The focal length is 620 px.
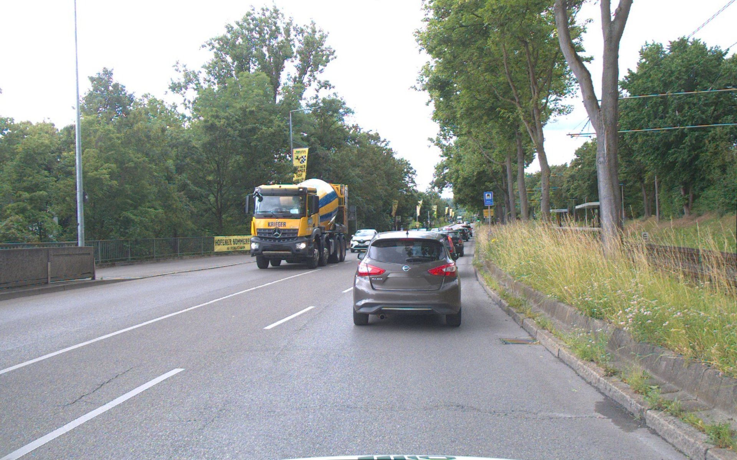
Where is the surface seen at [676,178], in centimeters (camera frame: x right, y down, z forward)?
(2258, -342, 4641)

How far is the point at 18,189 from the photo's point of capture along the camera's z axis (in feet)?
88.2

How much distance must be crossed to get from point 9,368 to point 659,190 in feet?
196

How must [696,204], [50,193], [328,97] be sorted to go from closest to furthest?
[50,193], [696,204], [328,97]

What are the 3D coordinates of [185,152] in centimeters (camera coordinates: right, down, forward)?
(-1220, -456, 4012)

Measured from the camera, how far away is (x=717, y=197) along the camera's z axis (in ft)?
132

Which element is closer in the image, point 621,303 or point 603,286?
point 621,303

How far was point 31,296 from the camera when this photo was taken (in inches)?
566

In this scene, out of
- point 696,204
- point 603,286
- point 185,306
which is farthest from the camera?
point 696,204

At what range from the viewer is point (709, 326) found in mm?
5307

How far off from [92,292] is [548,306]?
11.2m

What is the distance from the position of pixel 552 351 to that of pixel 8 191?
84.4ft

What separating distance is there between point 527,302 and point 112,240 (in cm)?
2565

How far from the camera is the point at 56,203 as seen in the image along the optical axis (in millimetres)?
31637

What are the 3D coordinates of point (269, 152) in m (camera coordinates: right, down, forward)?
(-7.40, -4.96, 43.58)

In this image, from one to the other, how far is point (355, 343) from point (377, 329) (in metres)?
1.30

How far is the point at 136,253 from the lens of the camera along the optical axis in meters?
30.6

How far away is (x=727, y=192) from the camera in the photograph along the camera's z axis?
39.1 m

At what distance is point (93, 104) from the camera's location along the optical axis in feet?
117

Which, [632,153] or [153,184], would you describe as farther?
[632,153]

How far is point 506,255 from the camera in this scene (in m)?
16.3

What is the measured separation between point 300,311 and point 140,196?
23040 mm

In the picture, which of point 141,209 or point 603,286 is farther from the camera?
point 141,209
